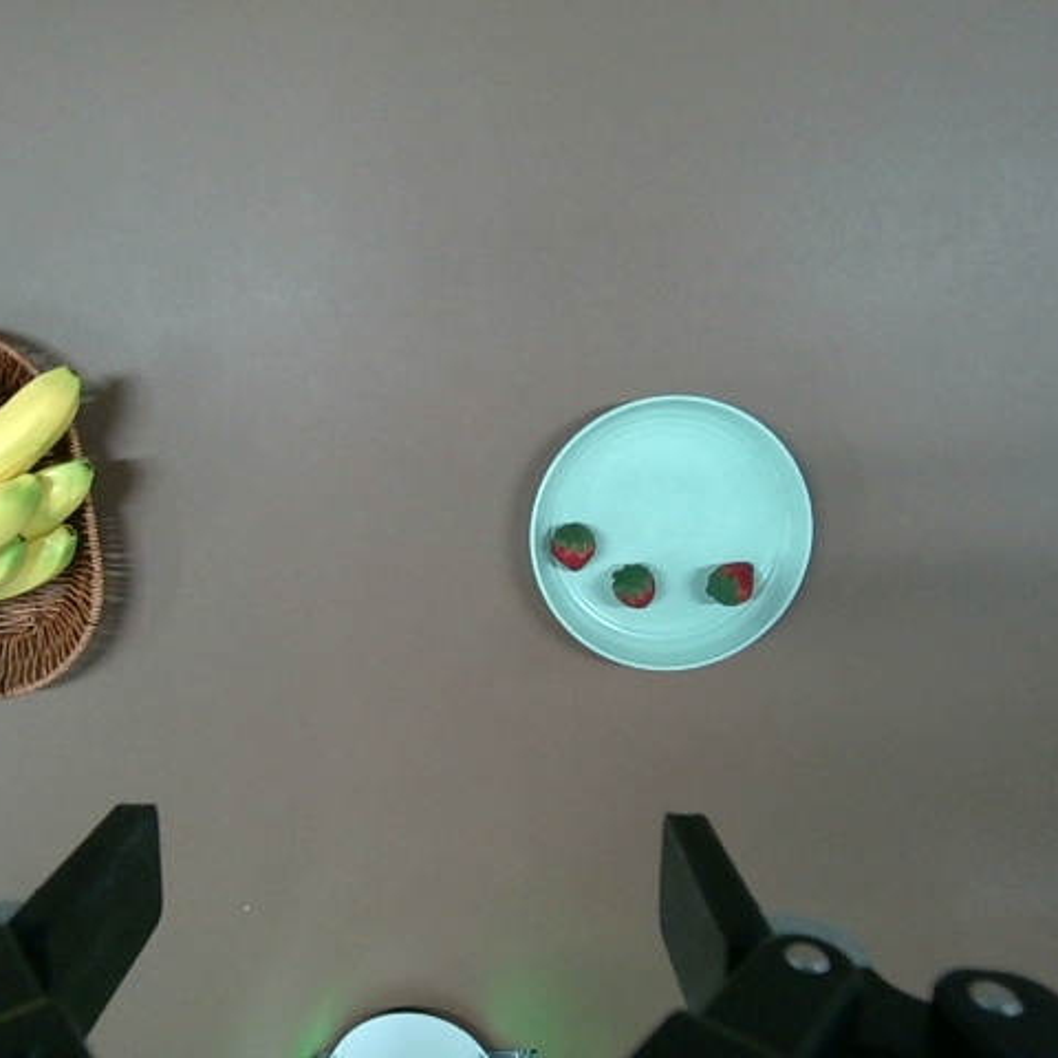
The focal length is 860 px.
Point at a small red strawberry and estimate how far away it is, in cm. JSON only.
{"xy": [631, 583], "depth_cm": 61.1}
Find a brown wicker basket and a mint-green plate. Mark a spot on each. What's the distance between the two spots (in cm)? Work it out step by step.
Brown wicker basket: pixel (5, 649), depth ≈ 66.2 cm
Mint-green plate: pixel (682, 483), depth ≈ 61.7 cm
Gap across the image ≈ 53.0 cm
Depth gap = 66.2 - 61.7 = 4.5 cm
Straight-line distance = sqrt(gap across the image^2 + depth gap^2) = sqrt(53.0^2 + 4.5^2) = 53.2 cm
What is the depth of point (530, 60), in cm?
57.2
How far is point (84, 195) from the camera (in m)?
0.602
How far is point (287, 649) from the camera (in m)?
0.663
